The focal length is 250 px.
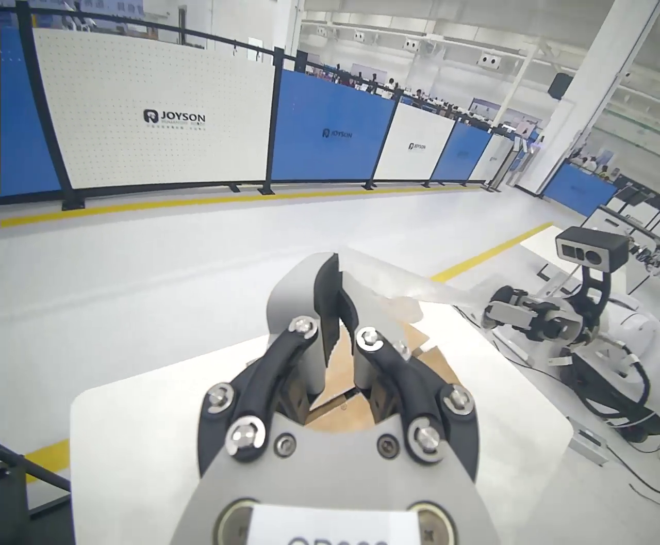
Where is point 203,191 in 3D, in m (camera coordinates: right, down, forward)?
(-1.191, -0.737, 2.180)

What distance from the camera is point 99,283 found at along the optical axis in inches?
48.87

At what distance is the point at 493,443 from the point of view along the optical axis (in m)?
0.52

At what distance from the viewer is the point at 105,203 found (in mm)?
1731

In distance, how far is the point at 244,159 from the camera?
215.1 cm

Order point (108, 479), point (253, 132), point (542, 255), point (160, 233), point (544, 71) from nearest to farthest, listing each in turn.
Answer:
point (108, 479) → point (542, 255) → point (160, 233) → point (253, 132) → point (544, 71)

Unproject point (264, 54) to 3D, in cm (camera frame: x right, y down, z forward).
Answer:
(-58.8, -177.4, 191.5)

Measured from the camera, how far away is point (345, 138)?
2.58m

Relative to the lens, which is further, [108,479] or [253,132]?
[253,132]

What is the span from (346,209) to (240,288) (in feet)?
5.00

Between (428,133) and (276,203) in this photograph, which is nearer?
(276,203)

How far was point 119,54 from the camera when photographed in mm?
1300

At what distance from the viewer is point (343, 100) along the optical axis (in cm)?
230.0

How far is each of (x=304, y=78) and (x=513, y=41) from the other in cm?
592.0

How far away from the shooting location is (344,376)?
37.1cm

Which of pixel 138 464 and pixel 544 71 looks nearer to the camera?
pixel 138 464

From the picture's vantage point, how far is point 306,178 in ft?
8.63

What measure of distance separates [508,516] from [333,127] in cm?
278.9

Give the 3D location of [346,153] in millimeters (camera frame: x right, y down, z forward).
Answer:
(121, -1324, 2715)

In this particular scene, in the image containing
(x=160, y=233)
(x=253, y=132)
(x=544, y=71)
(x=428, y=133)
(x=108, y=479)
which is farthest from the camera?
(x=544, y=71)

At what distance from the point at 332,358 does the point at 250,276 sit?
126.7 cm

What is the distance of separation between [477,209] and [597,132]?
4330mm

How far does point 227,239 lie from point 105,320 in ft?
2.83
